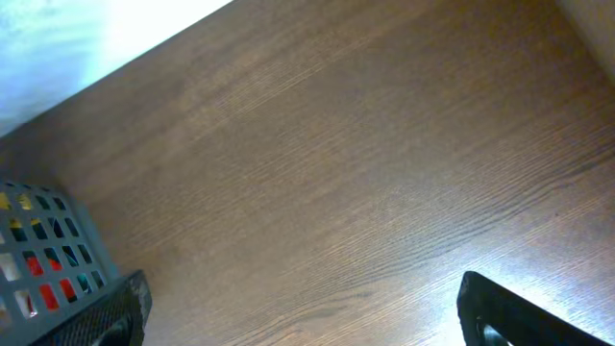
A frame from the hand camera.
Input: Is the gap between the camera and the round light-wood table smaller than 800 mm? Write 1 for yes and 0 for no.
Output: I can't see the round light-wood table here.
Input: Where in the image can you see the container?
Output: (x=43, y=244)
